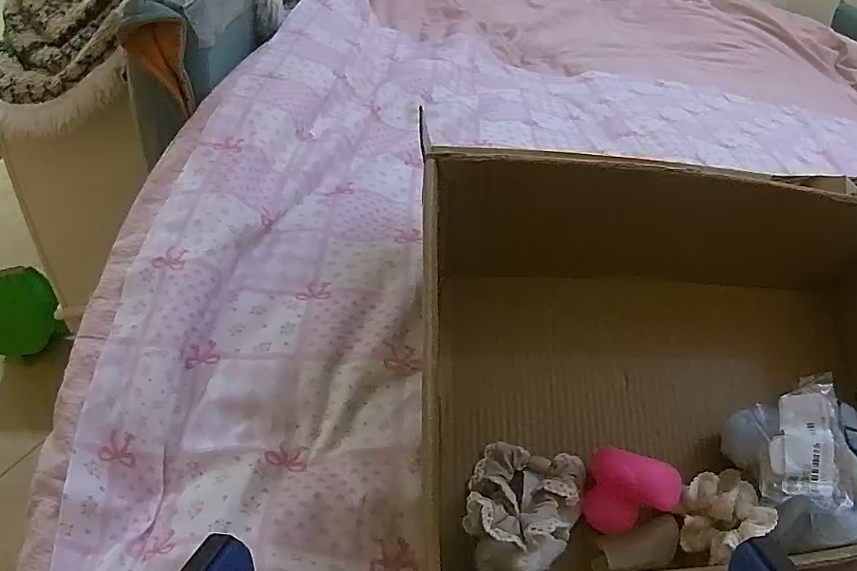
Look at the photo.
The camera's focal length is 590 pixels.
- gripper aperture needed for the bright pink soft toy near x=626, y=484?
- It measures about 4.5 cm.
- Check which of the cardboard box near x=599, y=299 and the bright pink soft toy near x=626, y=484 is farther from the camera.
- The cardboard box is further away.
